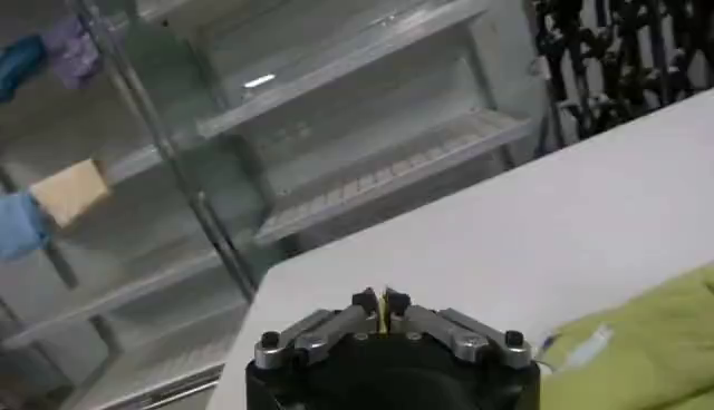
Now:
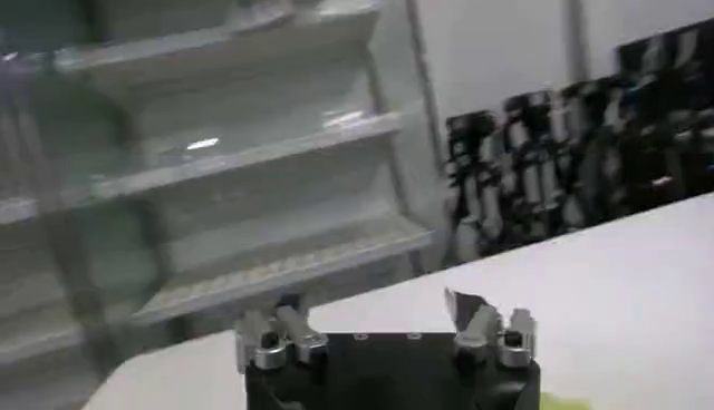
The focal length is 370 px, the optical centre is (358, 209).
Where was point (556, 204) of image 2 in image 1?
[676, 66]
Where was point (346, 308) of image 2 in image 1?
[460, 200]
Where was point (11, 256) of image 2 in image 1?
[146, 202]
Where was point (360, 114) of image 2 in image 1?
[430, 5]
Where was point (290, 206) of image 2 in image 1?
[371, 120]
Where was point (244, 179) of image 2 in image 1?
[323, 100]
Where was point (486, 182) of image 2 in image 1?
[587, 54]
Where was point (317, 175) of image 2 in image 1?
[393, 82]
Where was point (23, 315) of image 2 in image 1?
[169, 248]
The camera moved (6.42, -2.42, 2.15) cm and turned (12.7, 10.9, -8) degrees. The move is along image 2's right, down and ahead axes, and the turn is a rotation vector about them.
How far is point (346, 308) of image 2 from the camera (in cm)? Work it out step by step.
In image 1: (460, 200)
Lens distortion: small
Without the rotation = (460, 200) rotated by (-12.7, -10.9, 8) degrees = (383, 291)
Shift in x = 383 - 346 = 37 px
Pixels from centre = 383 - 358 = 25 px
Depth = (focal length * move right - pixels from centre * move ahead) / shift = (370 * 6.42 - 25 * 2.15) / 37 = (2375.4 - 53.75) / 37 = 2321.65 / 37 = 62.7 cm
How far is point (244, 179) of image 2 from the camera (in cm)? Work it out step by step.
In image 1: (323, 100)
Lens distortion: small
Without the rotation = (323, 100) rotated by (-12.7, -10.9, 8) degrees = (263, 174)
Shift in x = 263 - 244 = 19 px
Pixels from centre = 263 - 358 = -95 px
Depth = (focal length * move right - pixels from centre * move ahead) / shift = (370 * 6.42 - (-95) * 2.15) / 19 = (2375.4 - (-204.25)) / 19 = 2579.65 / 19 = 135.8 cm
